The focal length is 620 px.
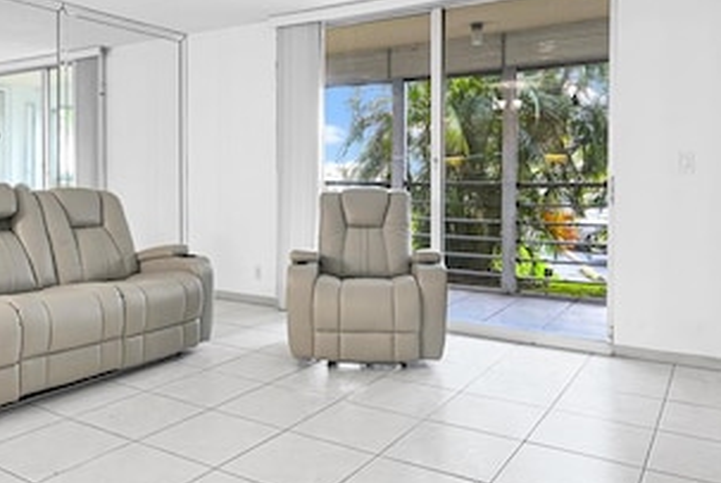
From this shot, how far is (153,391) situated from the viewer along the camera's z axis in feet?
11.0

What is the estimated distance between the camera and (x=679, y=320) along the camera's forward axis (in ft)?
13.3

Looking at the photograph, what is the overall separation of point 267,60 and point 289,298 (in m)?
2.60

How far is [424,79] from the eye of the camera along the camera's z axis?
5.04 metres

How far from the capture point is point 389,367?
392cm

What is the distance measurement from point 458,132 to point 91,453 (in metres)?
4.04

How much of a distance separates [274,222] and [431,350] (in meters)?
2.25

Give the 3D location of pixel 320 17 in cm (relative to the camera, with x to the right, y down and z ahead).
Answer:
(-35, -187, 503)

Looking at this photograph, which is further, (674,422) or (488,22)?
(488,22)

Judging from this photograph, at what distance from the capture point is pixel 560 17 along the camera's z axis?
4966 millimetres

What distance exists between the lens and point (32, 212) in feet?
12.1

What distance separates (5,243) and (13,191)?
37 cm

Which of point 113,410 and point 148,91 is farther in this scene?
point 148,91

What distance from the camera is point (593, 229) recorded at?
5.48 meters

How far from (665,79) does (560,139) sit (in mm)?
1473

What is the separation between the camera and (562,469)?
2.57 m

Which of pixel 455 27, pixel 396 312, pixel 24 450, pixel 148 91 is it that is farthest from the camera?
pixel 148 91

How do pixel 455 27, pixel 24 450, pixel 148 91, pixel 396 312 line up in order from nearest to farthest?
pixel 24 450 < pixel 396 312 < pixel 455 27 < pixel 148 91

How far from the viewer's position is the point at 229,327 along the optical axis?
4838 mm

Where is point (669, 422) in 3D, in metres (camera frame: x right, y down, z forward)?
(1.42, 0.82, 3.10)

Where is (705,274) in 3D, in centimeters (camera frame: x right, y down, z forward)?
(205, 18, 394)

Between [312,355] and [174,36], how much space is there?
145 inches
